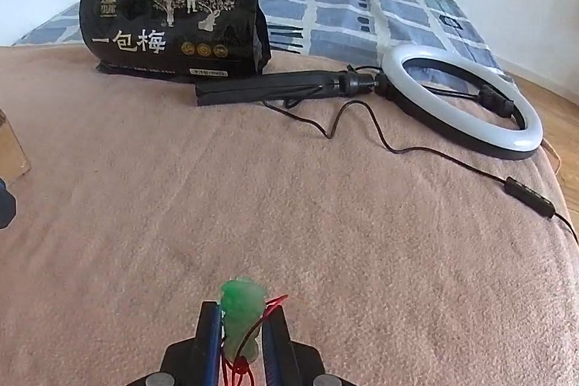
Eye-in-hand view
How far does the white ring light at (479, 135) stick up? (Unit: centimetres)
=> 3.3 centimetres.
